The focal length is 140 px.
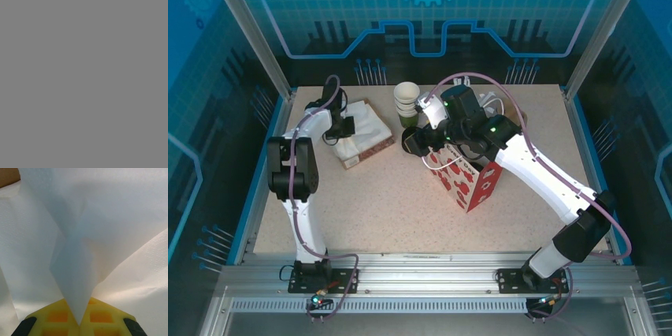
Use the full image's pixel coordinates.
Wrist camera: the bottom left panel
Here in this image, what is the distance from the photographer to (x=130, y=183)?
95 millimetres

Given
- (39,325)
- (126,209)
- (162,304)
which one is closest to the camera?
(39,325)

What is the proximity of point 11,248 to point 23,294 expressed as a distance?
3.8 centimetres

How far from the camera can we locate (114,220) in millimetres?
99

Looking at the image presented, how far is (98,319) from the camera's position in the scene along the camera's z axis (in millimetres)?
70

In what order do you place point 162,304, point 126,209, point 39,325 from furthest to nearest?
point 162,304, point 126,209, point 39,325

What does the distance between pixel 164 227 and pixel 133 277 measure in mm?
44

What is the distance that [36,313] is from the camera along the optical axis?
65 mm

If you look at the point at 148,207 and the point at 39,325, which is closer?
the point at 39,325

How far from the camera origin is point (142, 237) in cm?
10.7

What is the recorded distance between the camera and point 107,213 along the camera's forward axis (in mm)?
98

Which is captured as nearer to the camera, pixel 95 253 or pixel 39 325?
pixel 39 325

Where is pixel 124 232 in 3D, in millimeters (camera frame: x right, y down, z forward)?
(29, -14, 102)

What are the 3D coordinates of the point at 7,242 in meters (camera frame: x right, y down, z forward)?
(-0.056, -0.007, 0.099)

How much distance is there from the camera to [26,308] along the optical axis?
0.108 metres

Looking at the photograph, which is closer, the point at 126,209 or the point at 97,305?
the point at 97,305

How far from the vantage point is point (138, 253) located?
11.2cm

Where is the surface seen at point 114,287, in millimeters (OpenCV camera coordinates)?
(25, 29, 113)

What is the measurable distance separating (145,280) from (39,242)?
0.090 meters

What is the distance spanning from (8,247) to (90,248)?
0.200 feet

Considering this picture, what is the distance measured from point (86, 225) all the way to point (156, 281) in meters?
0.073

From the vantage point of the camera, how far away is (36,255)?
101mm

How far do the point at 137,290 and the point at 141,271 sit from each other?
1.7cm
